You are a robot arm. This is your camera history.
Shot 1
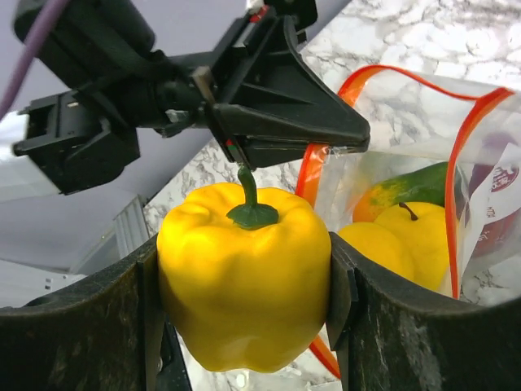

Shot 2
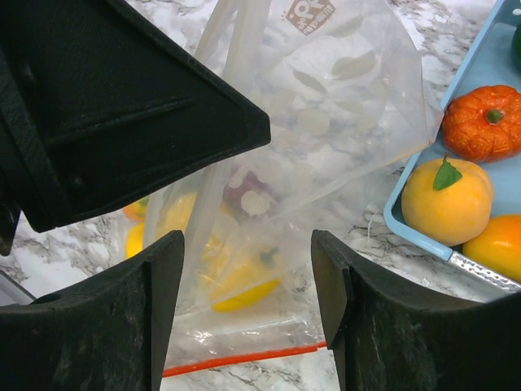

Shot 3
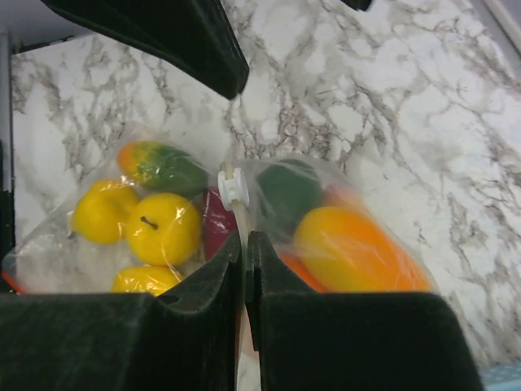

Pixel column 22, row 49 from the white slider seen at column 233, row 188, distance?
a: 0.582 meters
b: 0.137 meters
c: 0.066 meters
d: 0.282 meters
a
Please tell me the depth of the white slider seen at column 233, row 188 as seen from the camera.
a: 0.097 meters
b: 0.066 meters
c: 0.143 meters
c
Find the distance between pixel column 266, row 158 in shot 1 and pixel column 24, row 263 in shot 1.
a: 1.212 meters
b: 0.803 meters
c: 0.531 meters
b
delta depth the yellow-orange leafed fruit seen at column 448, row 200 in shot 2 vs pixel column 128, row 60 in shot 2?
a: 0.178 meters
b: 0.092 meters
a
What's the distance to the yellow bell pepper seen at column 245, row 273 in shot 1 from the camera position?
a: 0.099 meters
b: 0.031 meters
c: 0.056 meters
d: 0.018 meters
a
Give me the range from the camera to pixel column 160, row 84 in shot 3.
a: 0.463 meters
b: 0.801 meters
a
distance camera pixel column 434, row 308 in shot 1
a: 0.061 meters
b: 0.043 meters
a
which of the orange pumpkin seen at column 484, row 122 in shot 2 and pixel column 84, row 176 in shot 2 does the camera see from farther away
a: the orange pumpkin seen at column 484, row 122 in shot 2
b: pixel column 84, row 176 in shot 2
a
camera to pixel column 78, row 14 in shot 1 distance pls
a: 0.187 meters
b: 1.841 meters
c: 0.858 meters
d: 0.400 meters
a
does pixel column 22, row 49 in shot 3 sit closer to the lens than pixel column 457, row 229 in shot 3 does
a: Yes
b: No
b
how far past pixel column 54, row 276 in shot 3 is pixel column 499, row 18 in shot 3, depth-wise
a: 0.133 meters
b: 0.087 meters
b
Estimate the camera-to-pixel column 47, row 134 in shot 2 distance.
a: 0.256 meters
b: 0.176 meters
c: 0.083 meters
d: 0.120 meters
c
